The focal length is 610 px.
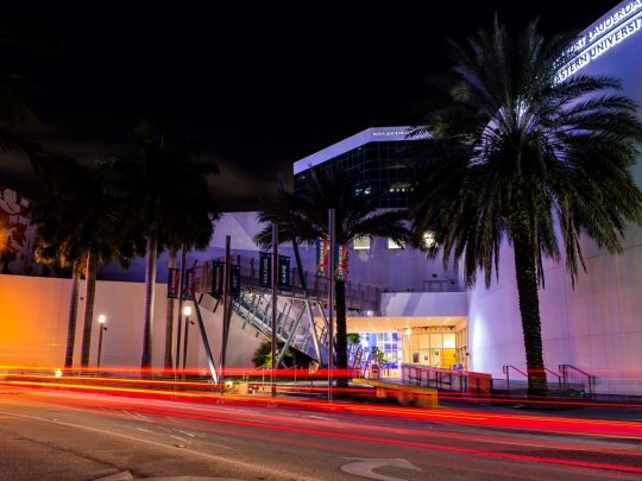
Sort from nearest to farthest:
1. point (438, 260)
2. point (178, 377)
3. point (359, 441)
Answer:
point (359, 441) → point (178, 377) → point (438, 260)

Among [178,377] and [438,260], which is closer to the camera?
[178,377]

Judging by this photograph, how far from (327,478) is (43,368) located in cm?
3830

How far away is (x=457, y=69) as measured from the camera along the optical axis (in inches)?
892

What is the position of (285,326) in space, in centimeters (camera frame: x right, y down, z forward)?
(-259, 634, 4535)

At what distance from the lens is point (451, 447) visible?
11315 mm

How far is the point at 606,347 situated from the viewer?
24789 mm

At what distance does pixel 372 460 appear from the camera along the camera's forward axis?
942cm

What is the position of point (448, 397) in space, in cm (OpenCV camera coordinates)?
(532, 653, 2544)

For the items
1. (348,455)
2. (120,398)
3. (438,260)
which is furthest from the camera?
(438,260)

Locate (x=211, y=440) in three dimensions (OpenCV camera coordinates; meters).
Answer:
(-2.11, 3.84, 11.77)

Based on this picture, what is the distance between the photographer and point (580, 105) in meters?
21.8

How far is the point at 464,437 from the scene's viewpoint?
1312 centimetres

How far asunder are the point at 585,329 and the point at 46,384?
27.1 meters

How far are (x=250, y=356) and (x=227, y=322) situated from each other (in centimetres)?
1903

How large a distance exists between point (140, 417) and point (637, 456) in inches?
470

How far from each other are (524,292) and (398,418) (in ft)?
23.7

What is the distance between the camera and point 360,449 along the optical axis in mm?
10756

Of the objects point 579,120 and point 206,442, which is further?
point 579,120

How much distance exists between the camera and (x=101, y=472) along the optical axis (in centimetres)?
817

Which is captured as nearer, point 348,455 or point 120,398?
point 348,455

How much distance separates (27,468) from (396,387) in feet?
57.7

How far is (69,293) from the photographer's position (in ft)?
145
